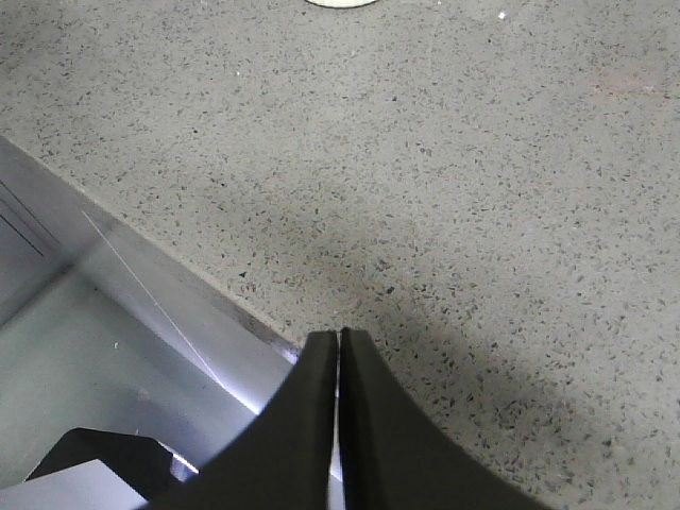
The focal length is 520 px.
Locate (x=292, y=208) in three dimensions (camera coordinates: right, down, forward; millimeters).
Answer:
(-21, -16, 247)

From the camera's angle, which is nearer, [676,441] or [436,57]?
[676,441]

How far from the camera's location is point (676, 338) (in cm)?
21.0

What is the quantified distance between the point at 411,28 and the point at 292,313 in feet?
0.632

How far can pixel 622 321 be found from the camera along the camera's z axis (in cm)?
21.5

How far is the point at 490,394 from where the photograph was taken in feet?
0.660

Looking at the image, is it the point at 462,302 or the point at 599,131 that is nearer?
the point at 462,302

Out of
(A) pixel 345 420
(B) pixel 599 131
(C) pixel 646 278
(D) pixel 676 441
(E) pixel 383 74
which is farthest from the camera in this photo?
(E) pixel 383 74

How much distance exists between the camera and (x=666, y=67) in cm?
29.2

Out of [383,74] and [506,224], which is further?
[383,74]

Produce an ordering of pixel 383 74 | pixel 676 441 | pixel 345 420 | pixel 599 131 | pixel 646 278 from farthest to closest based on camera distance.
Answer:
pixel 383 74
pixel 599 131
pixel 646 278
pixel 676 441
pixel 345 420

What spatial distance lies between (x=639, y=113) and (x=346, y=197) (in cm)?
16.1

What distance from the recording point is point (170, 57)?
302 millimetres

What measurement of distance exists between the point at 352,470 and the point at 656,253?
0.666 ft

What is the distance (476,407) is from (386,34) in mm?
216

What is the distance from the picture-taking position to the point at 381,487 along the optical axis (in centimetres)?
6.0

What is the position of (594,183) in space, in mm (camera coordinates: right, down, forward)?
(123, -28, 252)

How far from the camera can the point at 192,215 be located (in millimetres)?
246

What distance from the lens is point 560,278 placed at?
22.6cm

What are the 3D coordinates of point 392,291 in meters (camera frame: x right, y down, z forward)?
(0.024, 0.021, 0.224)

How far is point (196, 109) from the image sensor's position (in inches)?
11.05

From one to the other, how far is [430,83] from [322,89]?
0.196 feet

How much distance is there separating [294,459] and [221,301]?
174mm
